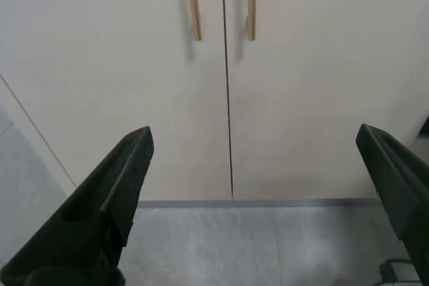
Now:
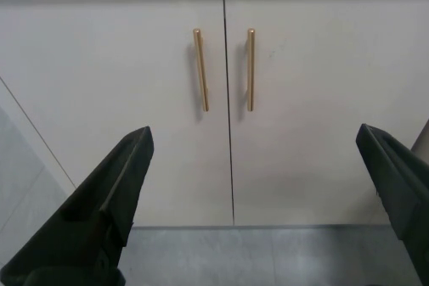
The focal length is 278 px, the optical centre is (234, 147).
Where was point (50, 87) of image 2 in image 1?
[9, 11]
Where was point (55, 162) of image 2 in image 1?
[26, 117]
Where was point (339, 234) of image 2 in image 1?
[348, 212]
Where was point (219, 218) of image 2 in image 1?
[216, 191]
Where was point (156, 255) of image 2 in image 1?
[147, 234]
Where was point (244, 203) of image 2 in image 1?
[244, 171]
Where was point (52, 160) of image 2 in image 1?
[22, 115]
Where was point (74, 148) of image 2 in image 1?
[46, 97]
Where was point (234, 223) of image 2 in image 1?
[232, 198]
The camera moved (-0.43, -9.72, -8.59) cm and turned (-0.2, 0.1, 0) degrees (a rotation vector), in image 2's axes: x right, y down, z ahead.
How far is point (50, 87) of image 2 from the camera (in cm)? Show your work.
In image 1: (9, 11)
Lens distortion: small
Corrected for the turn = (9, 11) rotated by (0.2, -0.1, 0) degrees = (8, 10)
Disparity in y = 10 - 87 = -77 px
Pixels from centre = 10 - 147 = -137 px
Depth = (focal length · move down - pixels from centre · move ahead) / disparity = (278 · (-9.72) - (-137) · (-8.59)) / (-77) = (-2702.16 - 1176.83) / (-77) = -3878.99 / (-77) = 50.4 cm
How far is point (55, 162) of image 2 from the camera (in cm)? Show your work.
In image 1: (26, 117)
Lens distortion: small
Corrected for the turn = (26, 117) rotated by (0.2, -0.1, 0) degrees = (25, 116)
Disparity in y = 116 - 162 = -46 px
Pixels from centre = 116 - 147 = -31 px
Depth = (focal length · move down - pixels from centre · move ahead) / disparity = (278 · (-9.72) - (-31) · (-8.59)) / (-46) = (-2702.16 - 266.29) / (-46) = -2968.45 / (-46) = 64.5 cm
